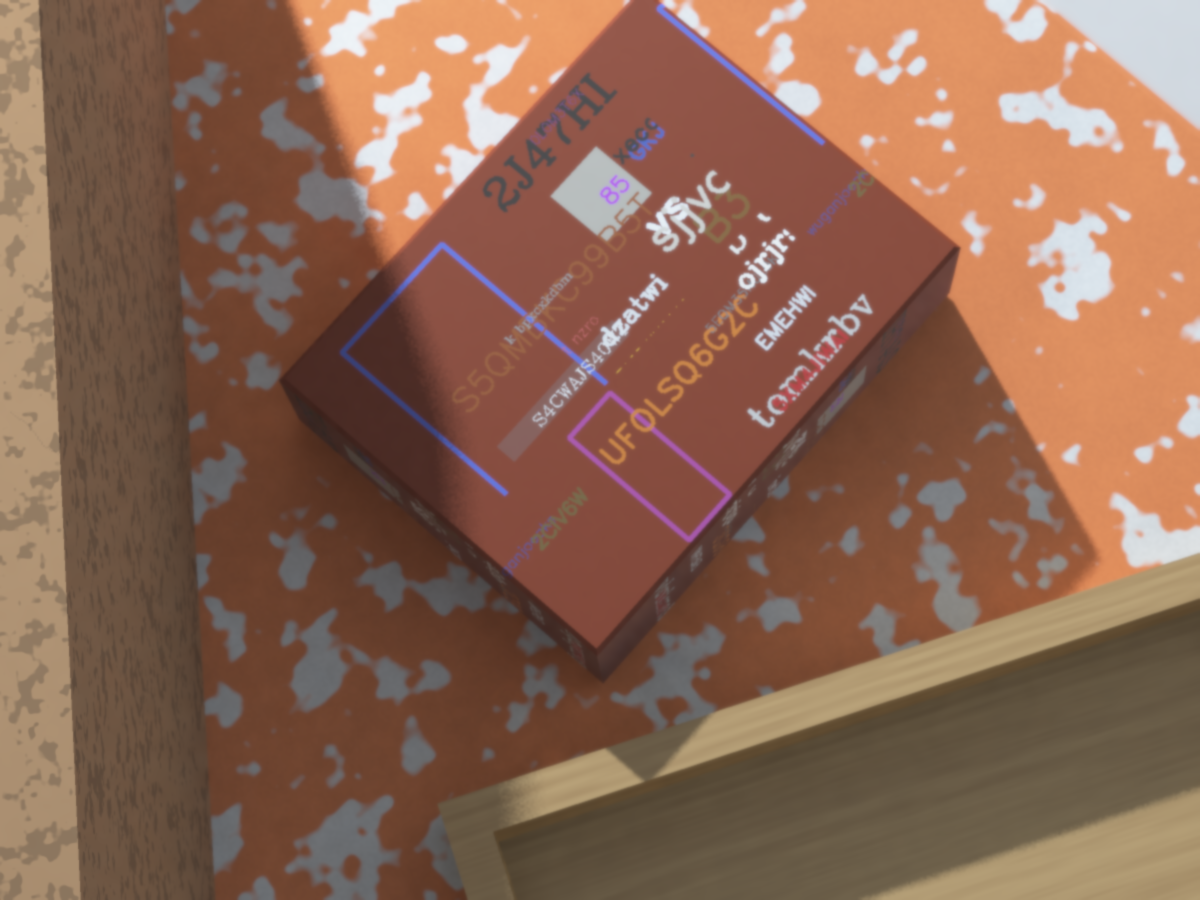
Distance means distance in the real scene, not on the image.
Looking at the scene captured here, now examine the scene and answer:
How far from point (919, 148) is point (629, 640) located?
0.101m

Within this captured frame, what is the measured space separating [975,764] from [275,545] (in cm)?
12.1

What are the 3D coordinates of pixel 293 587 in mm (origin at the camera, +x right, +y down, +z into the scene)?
(-51, 23, 551)

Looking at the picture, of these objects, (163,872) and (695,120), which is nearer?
(163,872)

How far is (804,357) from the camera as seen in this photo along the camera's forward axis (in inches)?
20.78

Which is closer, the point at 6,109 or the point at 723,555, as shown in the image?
the point at 6,109

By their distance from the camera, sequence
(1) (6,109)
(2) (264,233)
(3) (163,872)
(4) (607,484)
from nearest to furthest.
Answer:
1. (1) (6,109)
2. (3) (163,872)
3. (4) (607,484)
4. (2) (264,233)

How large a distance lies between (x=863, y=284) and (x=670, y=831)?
94 millimetres

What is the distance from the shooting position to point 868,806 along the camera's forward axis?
0.536 m

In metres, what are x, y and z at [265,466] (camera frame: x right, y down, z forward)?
(-0.056, 0.003, 0.556)

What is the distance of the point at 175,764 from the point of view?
509 millimetres

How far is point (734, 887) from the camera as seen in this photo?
1.752ft

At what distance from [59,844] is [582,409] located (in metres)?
0.137

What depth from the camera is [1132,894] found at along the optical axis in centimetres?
53.1

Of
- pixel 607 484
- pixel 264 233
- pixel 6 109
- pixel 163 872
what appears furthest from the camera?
pixel 264 233

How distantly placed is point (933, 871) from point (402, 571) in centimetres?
10.0

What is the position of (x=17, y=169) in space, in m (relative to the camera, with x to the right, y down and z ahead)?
(-0.078, -0.038, 0.443)

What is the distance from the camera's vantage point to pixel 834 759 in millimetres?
538

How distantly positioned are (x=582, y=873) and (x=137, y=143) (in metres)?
0.137

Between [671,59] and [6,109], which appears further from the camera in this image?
[671,59]

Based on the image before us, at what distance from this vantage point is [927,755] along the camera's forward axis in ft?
1.764

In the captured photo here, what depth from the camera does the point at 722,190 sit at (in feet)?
1.754

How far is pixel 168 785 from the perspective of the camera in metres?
0.501
